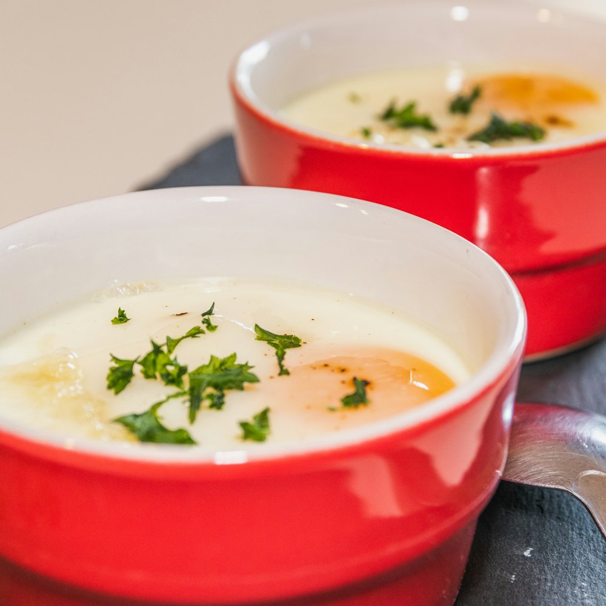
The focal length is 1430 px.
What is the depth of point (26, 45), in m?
0.41
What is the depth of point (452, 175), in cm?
27.9
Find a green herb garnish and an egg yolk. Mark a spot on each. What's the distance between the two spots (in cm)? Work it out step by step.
Green herb garnish: at (507, 131), depth ~ 33.3 cm
Egg yolk: at (379, 379), depth ~ 23.7 cm
Offset across the image ~ 6.3 cm
Depth offset = 33.3 - 23.7 = 9.6 cm
Straight-line distance = sqrt(offset across the image**2 + depth offset**2) = sqrt(6.3**2 + 9.6**2) = 11.5 cm
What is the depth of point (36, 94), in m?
0.42
